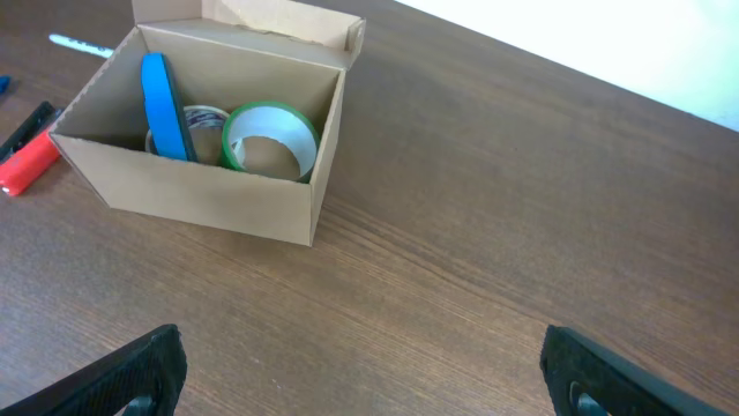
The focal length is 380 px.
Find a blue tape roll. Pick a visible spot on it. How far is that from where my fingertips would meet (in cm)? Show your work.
Where the fingertips would meet: pixel (365, 344), depth ≈ 9.5 cm
Blue tape roll: pixel (163, 103), depth ≈ 31.8 cm
Forward = object depth - fingertip depth = 31.8 - 9.5 = 22.3 cm
Right of the fingertips ≈ -17.3 cm
Down from the fingertips ≈ -12.3 cm
Total distance = sqrt(forward^2 + right^2 + down^2) = sqrt(22.3^2 + (-17.3)^2 + (-12.3)^2) = 30.8 cm
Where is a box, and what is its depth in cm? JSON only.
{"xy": [252, 50], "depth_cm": 33.8}
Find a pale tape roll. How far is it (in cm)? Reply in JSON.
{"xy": [206, 117], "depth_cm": 39.4}
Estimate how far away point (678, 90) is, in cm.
54.7
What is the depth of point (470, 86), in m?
0.517
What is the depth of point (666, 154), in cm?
50.4
